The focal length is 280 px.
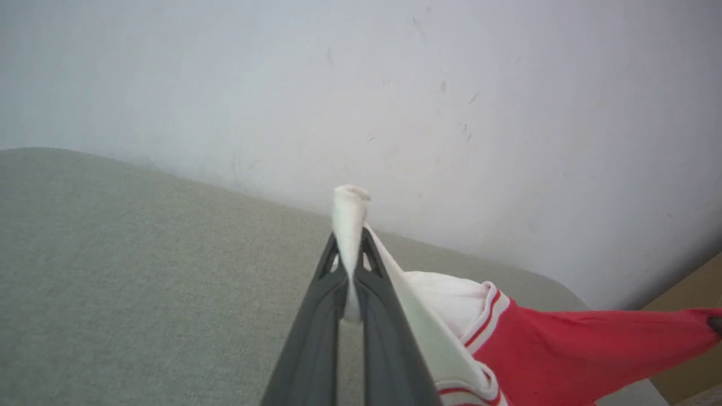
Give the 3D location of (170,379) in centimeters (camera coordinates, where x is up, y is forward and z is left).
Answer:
(-13.8, 20.4, 14.3)

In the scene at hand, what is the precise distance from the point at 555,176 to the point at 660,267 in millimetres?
624

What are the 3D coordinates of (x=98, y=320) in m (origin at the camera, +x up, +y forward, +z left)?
(-0.101, 0.218, 0.212)

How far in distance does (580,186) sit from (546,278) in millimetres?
229

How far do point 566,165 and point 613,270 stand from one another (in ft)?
1.647

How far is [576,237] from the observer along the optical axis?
2.389 ft

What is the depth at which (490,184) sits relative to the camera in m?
0.610

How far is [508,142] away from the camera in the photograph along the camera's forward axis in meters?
0.555

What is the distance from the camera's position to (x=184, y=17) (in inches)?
15.95

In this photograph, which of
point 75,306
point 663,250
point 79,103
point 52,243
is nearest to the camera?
point 75,306

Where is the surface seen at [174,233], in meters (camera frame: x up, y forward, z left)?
(-0.043, 0.324, 0.216)

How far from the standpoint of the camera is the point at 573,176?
0.613 metres

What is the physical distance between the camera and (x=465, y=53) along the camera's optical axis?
460 millimetres

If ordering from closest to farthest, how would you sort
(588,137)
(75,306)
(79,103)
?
(75,306)
(79,103)
(588,137)

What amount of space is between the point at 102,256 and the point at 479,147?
595mm

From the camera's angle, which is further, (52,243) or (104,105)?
(104,105)

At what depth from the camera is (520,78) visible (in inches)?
19.19

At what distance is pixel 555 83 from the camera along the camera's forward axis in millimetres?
495

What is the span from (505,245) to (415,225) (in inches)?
10.30

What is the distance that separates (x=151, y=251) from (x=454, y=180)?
0.531m

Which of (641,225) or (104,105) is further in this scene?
(641,225)

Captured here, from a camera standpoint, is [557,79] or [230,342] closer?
[230,342]

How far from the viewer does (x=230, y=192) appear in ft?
1.446
